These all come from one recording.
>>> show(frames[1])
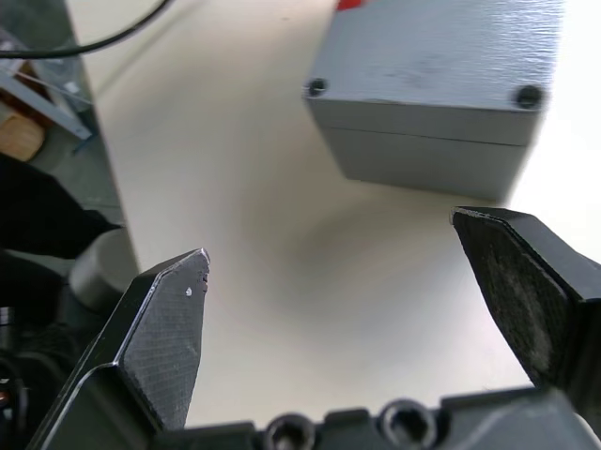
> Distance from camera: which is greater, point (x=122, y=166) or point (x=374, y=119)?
point (x=122, y=166)
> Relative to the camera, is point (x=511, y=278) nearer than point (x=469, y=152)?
Yes.
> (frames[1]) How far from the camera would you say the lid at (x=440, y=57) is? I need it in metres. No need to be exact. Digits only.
0.11
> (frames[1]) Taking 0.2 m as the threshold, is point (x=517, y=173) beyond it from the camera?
No.
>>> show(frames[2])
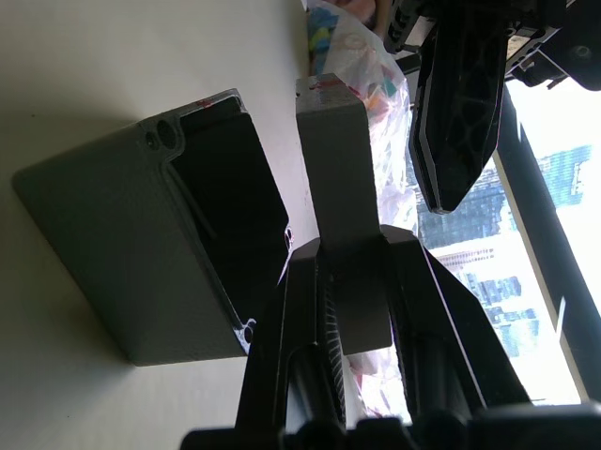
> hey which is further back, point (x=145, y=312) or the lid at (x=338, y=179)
point (x=145, y=312)
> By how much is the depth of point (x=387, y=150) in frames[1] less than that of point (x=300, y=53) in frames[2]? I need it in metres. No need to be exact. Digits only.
0.37
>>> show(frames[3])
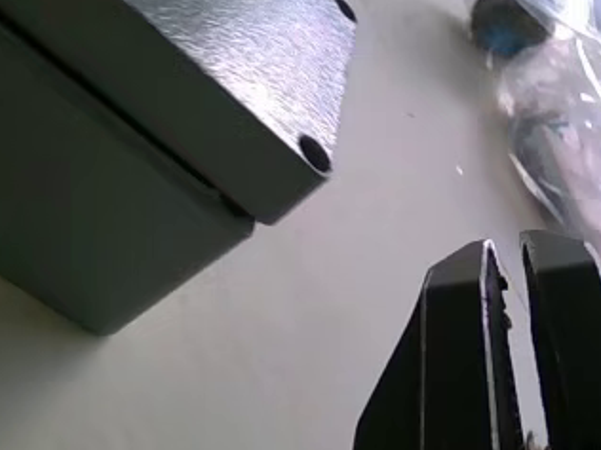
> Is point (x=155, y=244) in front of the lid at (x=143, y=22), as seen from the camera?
No.
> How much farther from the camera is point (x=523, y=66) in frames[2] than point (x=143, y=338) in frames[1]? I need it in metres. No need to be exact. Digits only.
0.12
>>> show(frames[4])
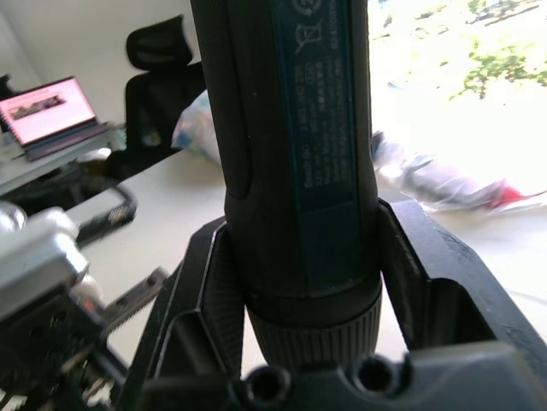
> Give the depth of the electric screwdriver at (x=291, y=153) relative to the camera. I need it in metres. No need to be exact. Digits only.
0.06
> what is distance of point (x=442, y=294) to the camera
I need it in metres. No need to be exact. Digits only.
0.06
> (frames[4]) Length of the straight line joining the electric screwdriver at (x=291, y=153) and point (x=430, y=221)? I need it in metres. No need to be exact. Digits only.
0.03
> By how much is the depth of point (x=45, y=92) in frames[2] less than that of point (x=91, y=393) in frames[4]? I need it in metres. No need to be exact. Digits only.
0.05
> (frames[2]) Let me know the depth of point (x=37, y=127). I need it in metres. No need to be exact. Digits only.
0.11
